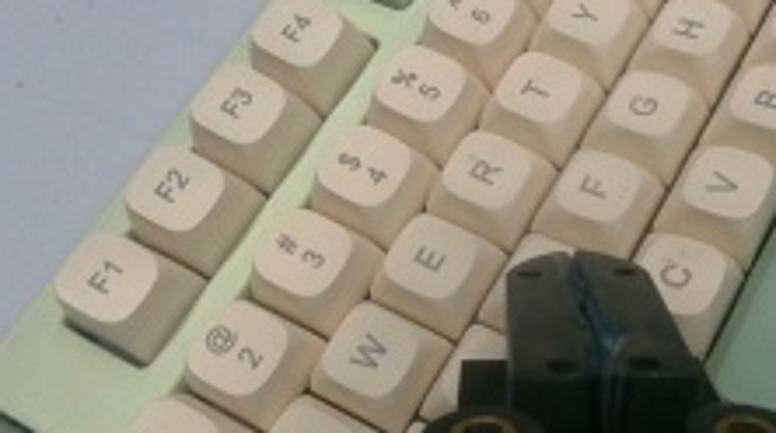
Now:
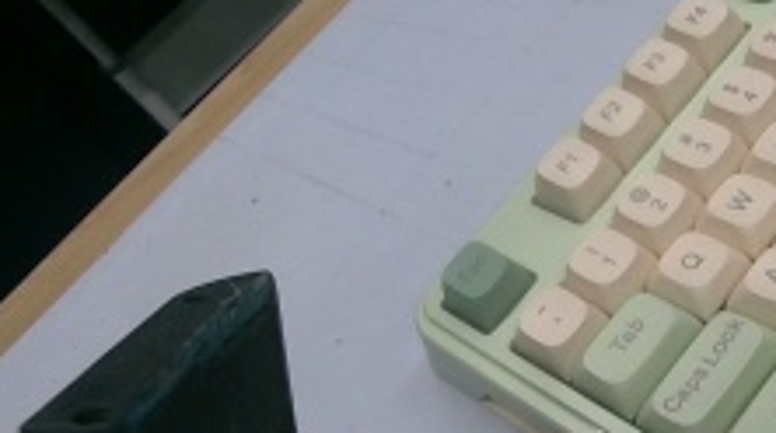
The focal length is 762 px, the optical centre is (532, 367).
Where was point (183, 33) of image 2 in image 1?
out of view
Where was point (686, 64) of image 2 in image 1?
[286, 109]
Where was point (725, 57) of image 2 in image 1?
[344, 95]
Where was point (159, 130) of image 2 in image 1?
out of view
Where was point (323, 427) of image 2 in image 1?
out of view
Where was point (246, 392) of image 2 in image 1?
on the gripper
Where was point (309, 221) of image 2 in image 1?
out of view
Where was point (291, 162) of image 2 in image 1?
out of view
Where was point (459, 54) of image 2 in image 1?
out of view
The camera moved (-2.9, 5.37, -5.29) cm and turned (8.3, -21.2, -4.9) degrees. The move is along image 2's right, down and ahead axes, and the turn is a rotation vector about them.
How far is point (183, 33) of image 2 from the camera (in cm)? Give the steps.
In image 1: out of view, so can't triangulate
Estimated depth ≈ 148.9 cm
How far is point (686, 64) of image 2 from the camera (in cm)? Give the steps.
In image 1: (286, 109)
Lens distortion: small
With the camera's turn undone = (286, 109) rotated by (-8.3, 21.2, 4.9) degrees = (596, 229)
Shift in y = 229 - 64 = 165 px
Pixels from centre = 229 - 367 = -138 px
Depth = (focal length · move down - pixels from centre · move ahead) / shift = (762 · 5.37 - (-138) · (-5.29)) / 165 = (4091.94 - 730.02) / 165 = 3361.92 / 165 = 20.4 cm
